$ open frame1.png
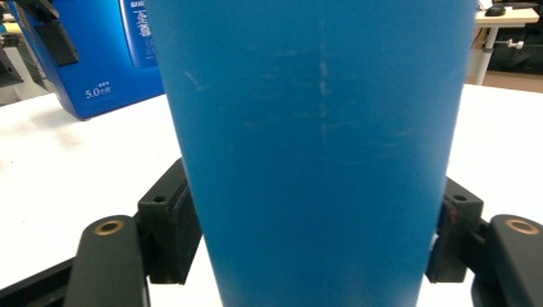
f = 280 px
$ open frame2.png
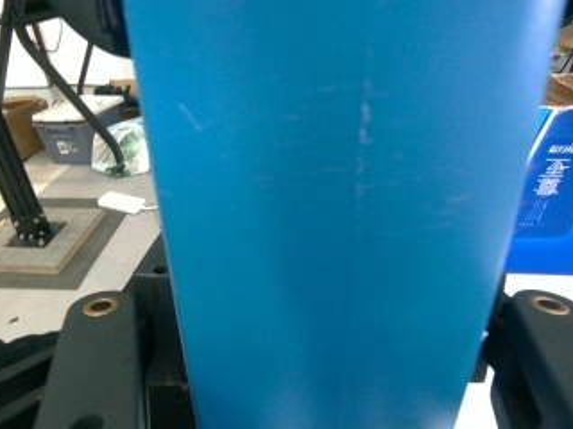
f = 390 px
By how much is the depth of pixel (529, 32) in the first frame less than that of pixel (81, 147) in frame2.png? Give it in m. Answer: 0.587
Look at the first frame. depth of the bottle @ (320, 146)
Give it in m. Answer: 0.035
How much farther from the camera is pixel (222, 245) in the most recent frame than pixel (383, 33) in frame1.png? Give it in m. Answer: 0.024
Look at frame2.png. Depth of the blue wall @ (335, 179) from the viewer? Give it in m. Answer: 0.048
